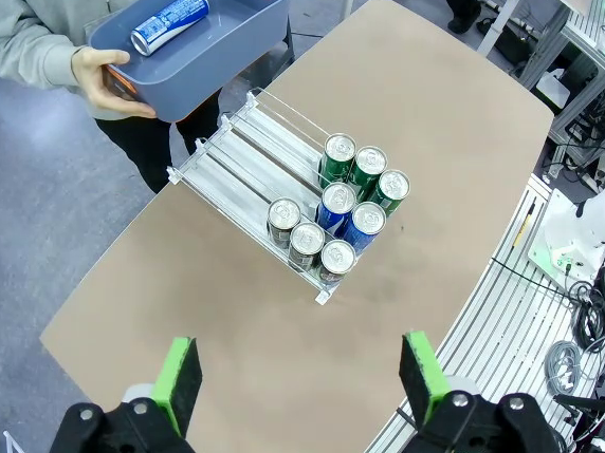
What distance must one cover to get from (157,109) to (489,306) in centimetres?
80.2

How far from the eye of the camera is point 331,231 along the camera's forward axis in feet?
2.09

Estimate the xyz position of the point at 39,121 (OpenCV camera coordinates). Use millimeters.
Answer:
(-1462, -580, 1706)

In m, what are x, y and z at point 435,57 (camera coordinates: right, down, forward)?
(0.335, -0.426, 0.856)

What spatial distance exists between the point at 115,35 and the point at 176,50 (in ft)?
0.35

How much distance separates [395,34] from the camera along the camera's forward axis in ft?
2.86

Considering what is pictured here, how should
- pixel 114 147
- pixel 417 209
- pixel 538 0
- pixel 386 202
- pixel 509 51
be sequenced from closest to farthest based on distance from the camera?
pixel 386 202, pixel 417 209, pixel 114 147, pixel 509 51, pixel 538 0

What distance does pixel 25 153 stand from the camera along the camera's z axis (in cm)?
164.2

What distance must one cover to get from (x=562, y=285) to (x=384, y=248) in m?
0.54

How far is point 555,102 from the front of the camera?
1625mm

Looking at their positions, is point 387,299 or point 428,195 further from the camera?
point 428,195

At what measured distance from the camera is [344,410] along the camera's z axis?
1.977 feet

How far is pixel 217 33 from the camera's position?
1.906 ft

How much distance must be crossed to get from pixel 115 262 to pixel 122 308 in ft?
0.29

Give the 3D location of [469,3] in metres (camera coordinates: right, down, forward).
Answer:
(1.028, -1.372, 1.905)

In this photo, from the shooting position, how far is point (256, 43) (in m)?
0.55

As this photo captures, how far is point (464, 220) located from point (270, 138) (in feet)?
1.40

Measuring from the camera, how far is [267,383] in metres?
0.61

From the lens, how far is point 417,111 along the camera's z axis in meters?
0.80

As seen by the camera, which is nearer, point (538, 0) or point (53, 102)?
point (53, 102)

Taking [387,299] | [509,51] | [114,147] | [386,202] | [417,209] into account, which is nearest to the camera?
[386,202]

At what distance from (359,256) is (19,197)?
179.6 cm

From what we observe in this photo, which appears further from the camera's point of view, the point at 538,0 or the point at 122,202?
the point at 538,0
